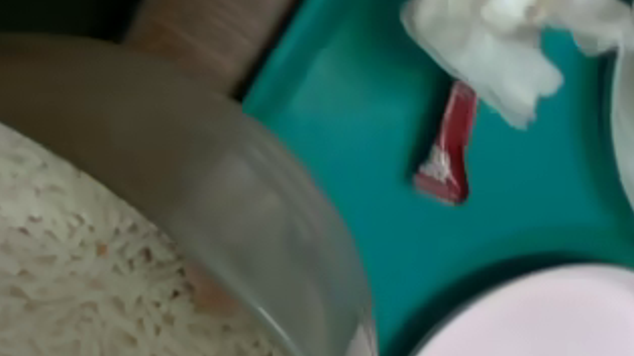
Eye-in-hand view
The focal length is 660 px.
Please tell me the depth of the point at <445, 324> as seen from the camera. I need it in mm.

281 millimetres.

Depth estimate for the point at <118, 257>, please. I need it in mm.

Looks like 134 millimetres.

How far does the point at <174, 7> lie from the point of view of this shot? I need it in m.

Estimated at 0.251 metres.

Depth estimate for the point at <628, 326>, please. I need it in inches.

12.3 inches.

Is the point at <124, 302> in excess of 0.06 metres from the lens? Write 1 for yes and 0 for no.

1

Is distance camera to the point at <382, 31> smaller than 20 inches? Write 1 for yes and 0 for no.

1

